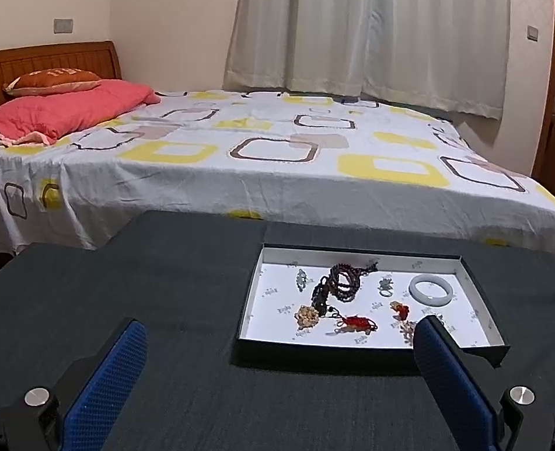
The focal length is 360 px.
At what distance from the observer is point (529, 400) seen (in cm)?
6.3

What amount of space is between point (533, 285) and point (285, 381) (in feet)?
1.53

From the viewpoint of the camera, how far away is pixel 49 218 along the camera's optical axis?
84.5 centimetres

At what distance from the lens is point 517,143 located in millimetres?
1892

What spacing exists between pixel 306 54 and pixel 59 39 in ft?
4.65

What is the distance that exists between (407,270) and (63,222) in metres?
0.83

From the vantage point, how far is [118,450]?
0.26 meters

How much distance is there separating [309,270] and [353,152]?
47.7 cm

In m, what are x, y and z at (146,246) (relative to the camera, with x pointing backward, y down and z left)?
(-0.606, 0.036, 0.231)

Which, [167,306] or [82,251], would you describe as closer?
[167,306]

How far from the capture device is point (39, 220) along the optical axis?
854 millimetres

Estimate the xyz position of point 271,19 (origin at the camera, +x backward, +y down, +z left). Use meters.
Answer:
(-1.793, -1.157, 0.039)

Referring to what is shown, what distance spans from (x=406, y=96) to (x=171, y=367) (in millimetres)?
1899

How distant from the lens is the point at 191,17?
189.4 centimetres

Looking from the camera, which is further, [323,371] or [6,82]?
[6,82]

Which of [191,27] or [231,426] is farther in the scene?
[191,27]

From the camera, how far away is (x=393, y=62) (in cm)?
175.8

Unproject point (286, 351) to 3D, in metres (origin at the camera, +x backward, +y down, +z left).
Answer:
(-0.366, 0.134, -0.009)

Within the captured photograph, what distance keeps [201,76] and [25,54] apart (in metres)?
1.08

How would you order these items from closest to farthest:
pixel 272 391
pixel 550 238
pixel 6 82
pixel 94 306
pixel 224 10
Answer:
pixel 272 391, pixel 94 306, pixel 550 238, pixel 6 82, pixel 224 10

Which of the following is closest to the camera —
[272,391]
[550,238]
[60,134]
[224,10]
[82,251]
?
[272,391]

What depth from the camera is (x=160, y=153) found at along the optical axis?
0.88 m

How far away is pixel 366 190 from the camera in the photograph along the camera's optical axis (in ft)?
2.37
